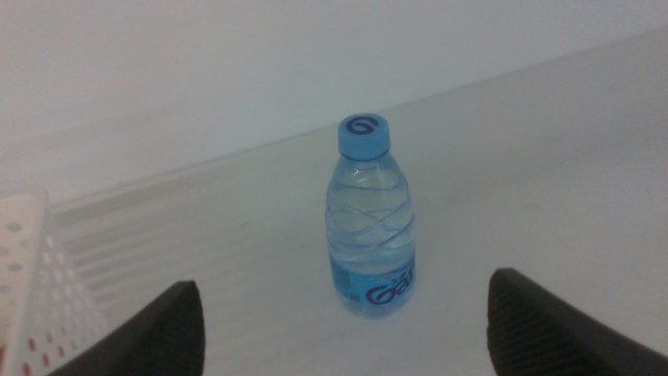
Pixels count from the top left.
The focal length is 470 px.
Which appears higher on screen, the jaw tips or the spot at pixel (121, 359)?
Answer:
the jaw tips
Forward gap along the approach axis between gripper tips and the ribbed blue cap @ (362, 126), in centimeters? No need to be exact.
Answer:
19 cm
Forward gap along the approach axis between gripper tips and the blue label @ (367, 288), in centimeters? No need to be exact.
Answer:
20 cm
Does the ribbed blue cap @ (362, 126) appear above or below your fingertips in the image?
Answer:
above
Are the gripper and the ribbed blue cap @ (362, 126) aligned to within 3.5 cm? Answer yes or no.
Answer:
yes
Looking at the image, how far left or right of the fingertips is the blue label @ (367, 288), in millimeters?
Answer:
21 mm to the right
